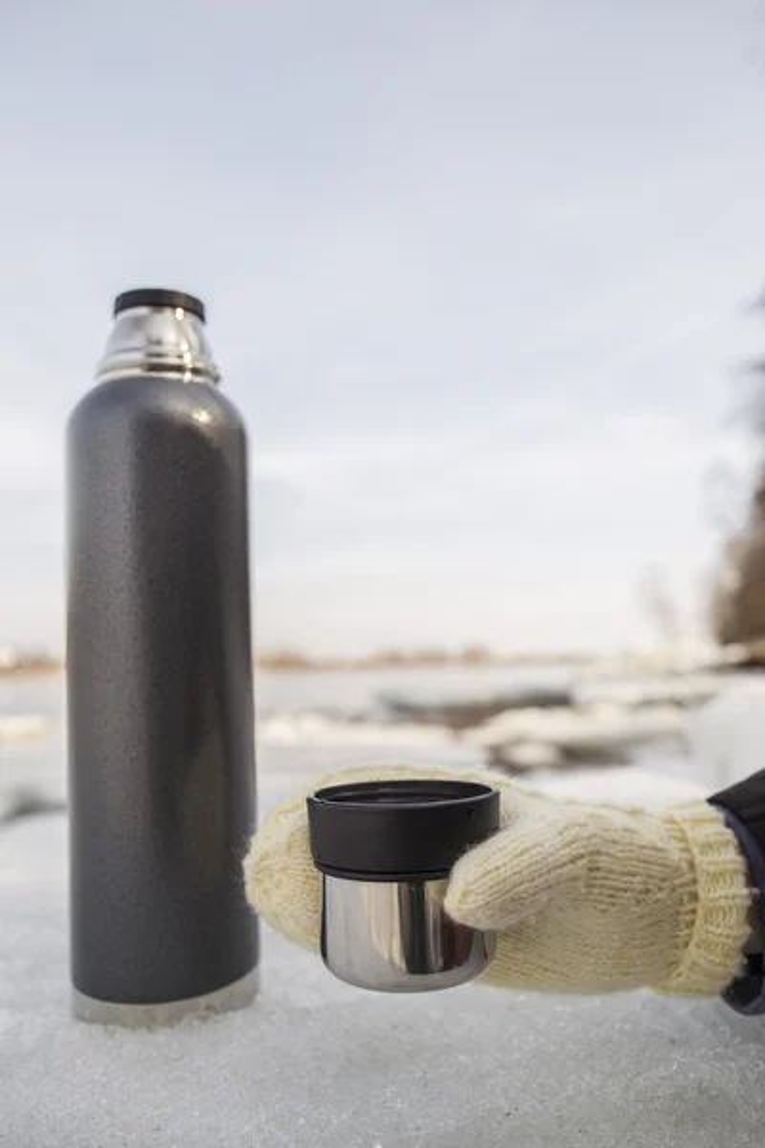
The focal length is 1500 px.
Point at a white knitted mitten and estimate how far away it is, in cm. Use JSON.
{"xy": [559, 888], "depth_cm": 61.3}
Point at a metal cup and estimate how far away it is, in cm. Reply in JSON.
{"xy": [398, 881], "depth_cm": 59.2}
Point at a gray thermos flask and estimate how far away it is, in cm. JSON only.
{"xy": [159, 674], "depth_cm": 71.4}
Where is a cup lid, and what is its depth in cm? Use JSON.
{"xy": [398, 827], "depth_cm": 58.3}
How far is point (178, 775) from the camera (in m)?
0.72
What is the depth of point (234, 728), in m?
0.74
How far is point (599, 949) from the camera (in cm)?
65.9
